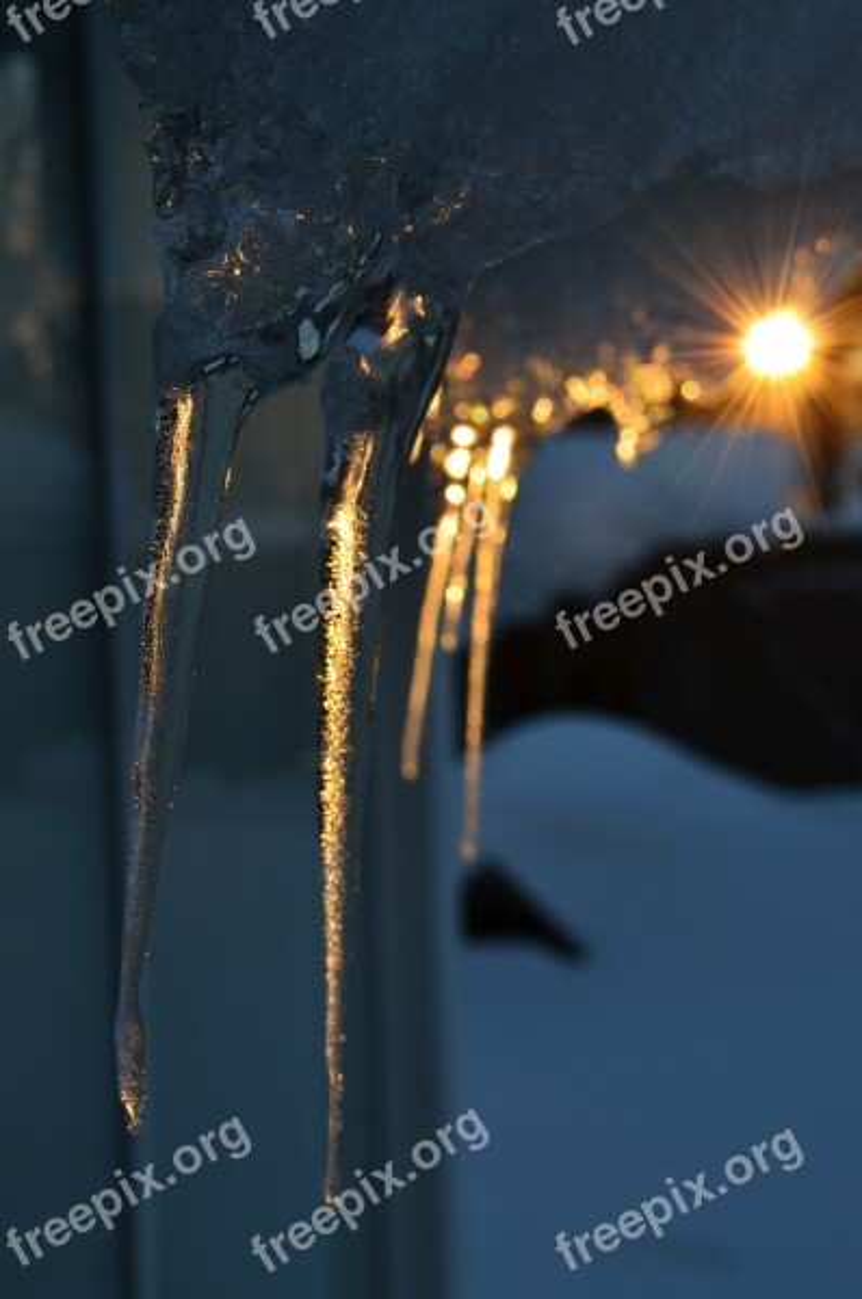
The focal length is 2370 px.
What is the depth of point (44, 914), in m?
0.732
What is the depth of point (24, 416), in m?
0.729
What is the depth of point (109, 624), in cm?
74.4
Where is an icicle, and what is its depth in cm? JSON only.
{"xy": [347, 639], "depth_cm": 63.1}
